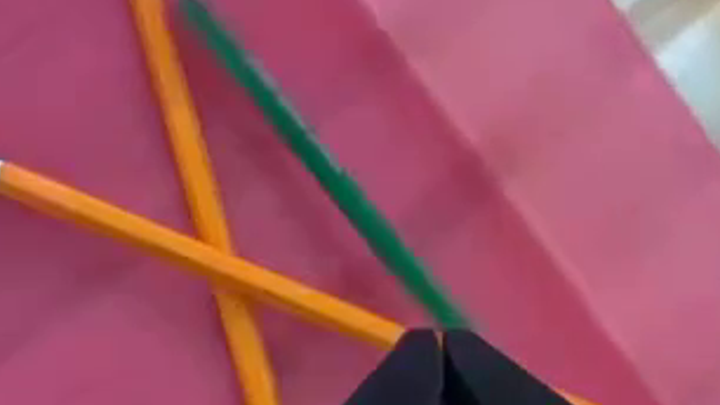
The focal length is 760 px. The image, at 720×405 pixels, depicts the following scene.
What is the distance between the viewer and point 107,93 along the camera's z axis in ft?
0.625

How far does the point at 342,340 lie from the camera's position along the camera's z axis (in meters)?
0.197

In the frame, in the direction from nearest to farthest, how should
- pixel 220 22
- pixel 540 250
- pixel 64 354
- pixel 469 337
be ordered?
pixel 469 337 → pixel 64 354 → pixel 220 22 → pixel 540 250

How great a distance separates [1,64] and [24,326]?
2.45 inches

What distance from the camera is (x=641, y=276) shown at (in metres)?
0.228

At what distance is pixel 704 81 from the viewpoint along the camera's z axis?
0.821 feet

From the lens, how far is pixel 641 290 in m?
0.227

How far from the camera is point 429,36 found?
0.219 m

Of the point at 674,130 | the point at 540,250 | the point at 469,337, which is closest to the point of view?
the point at 469,337

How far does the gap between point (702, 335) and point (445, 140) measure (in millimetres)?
101

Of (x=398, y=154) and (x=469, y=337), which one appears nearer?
(x=469, y=337)

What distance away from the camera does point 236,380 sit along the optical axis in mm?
187

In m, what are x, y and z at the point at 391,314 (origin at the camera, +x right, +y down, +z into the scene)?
(0.009, 0.030, 0.202)

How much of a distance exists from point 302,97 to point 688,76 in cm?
13.1

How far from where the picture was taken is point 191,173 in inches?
7.37

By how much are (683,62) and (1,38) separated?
20.2cm

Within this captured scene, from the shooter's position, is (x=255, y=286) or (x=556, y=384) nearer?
(x=255, y=286)

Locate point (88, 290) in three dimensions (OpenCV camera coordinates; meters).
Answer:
(-0.064, 0.021, 0.181)

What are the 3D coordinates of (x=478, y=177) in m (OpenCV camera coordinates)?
(0.034, -0.007, 0.218)

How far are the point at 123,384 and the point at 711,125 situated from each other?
19.7 centimetres

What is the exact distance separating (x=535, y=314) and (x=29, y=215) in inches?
5.32

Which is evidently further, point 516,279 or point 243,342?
point 516,279

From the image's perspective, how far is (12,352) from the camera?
6.84 inches
